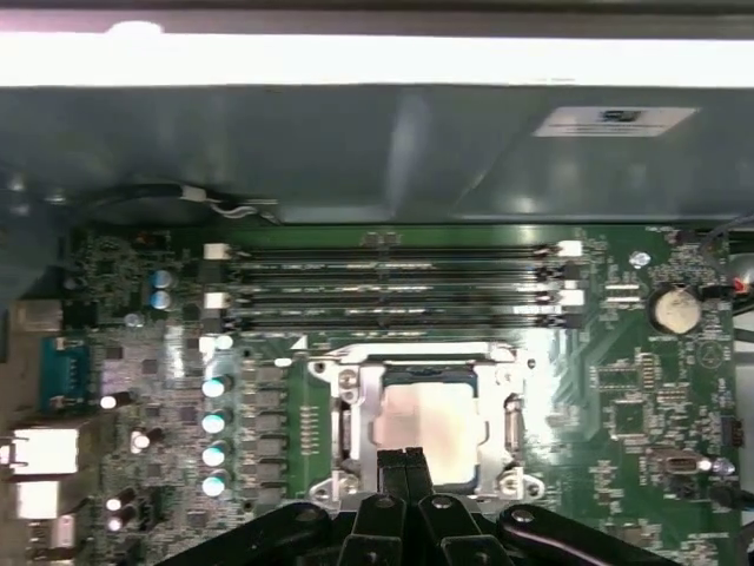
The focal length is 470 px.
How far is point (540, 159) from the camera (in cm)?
13.0
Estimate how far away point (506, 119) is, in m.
0.102
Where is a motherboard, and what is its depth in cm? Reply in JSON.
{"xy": [231, 368], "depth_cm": 20.6}
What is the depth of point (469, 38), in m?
0.062
